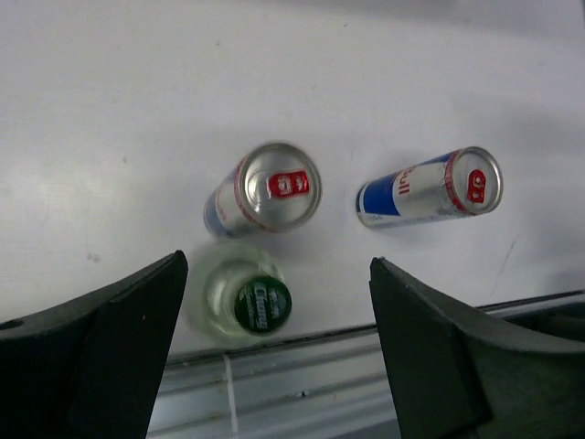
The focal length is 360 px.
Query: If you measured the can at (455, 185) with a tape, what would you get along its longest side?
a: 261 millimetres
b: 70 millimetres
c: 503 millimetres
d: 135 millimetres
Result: d
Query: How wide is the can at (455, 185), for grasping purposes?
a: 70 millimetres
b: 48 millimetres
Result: b
